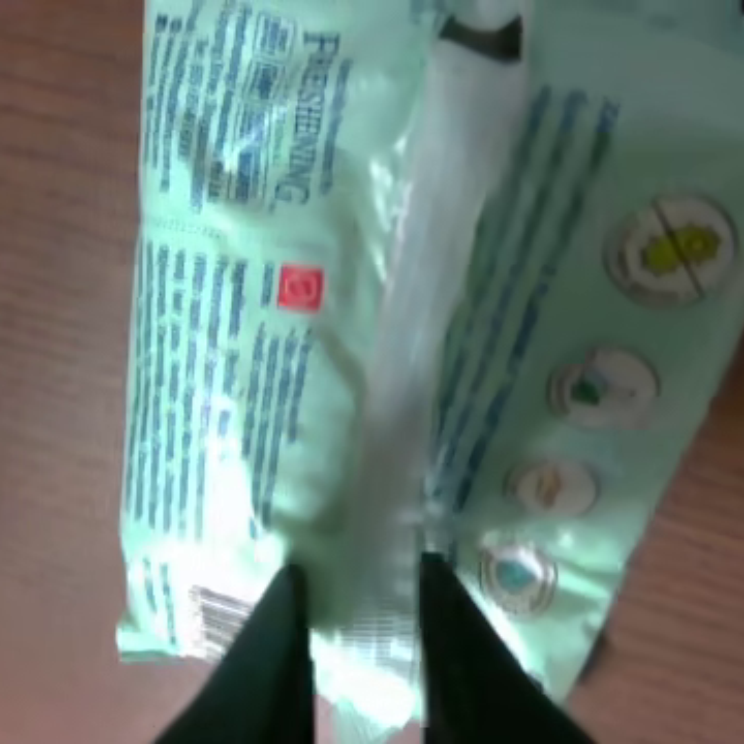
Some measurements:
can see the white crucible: No.
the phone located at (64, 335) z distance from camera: No phone in view.
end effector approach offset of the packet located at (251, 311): 0.6 cm.
